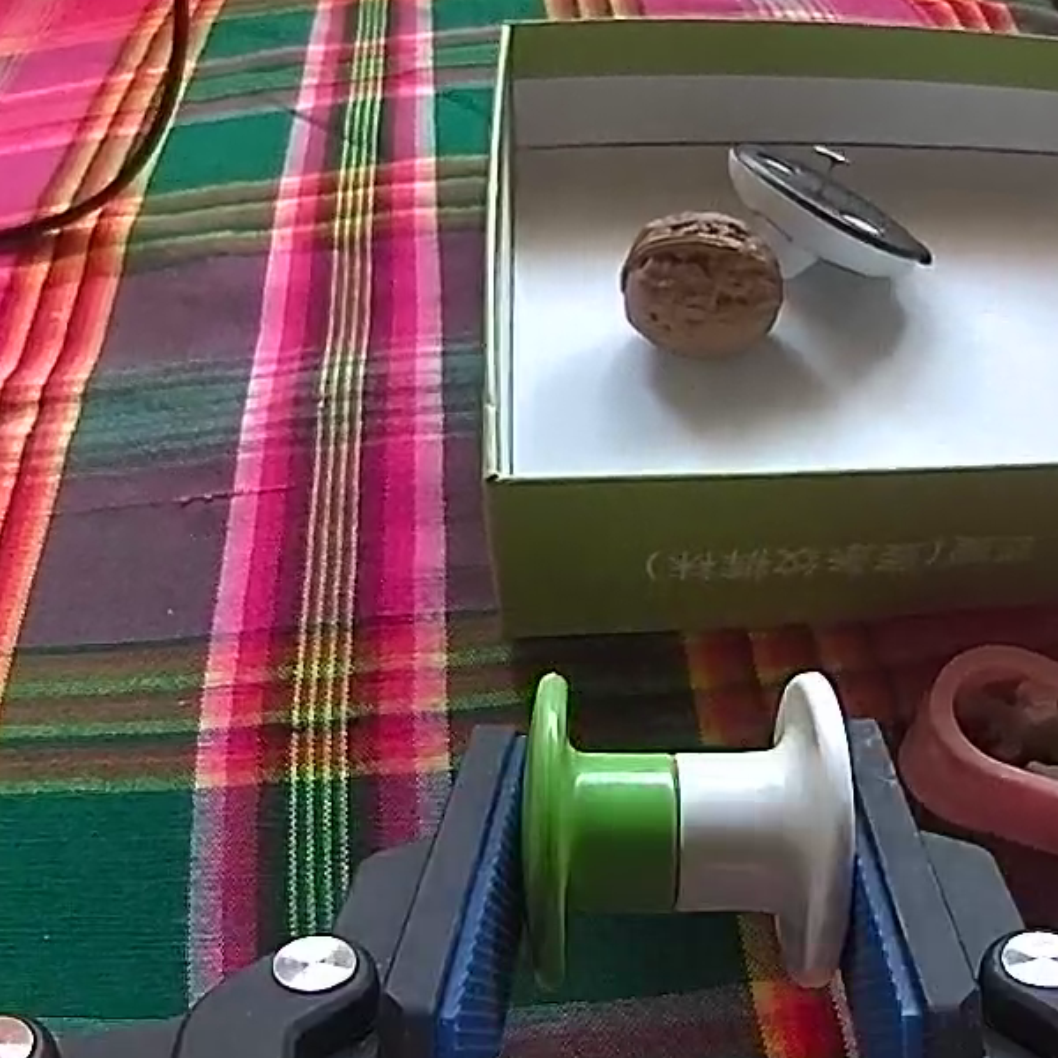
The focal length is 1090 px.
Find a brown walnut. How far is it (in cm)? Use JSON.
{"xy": [699, 279], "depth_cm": 19.3}
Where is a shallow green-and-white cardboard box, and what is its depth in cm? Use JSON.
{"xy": [1023, 514], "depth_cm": 15.2}
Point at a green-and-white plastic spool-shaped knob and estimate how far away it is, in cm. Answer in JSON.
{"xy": [693, 833], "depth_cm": 10.0}
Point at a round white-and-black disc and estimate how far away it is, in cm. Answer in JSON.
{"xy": [827, 212], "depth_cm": 20.3}
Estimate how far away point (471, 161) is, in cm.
25.5
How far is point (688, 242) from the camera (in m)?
0.194
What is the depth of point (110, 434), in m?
0.191
